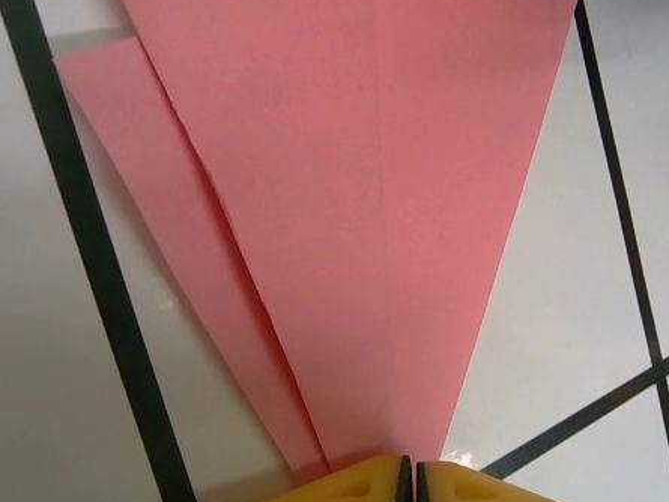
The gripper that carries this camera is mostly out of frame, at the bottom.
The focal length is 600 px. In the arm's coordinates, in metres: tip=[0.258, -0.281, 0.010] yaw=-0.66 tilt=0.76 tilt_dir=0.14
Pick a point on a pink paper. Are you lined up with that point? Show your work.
Pink paper: at (113, 83)
Spot straight below the gripper: (402, 481)
Gap right in the picture: about -0.043 m
Gap up in the picture: about 0.057 m
Picture right, in the arm's axes = (cos(yaw), sin(yaw)) = (cos(-0.66), sin(-0.66)) = (0.790, -0.613)
Picture up, in the arm's axes = (-sin(yaw), cos(yaw)) = (0.613, 0.790)
Move = gap right * picture right + gap up * picture up = -0.043 * (0.790, -0.613) + 0.057 * (0.613, 0.790) = (0.001, 0.071) m
Target = tip + move = (0.258, -0.281) + (0.001, 0.071) = (0.259, -0.210) m
Length of the move = sqrt(0.001^2 + 0.071^2) = 0.071 m
Lined up (within 0.02 m)? 0.071 >= 0.02, so no
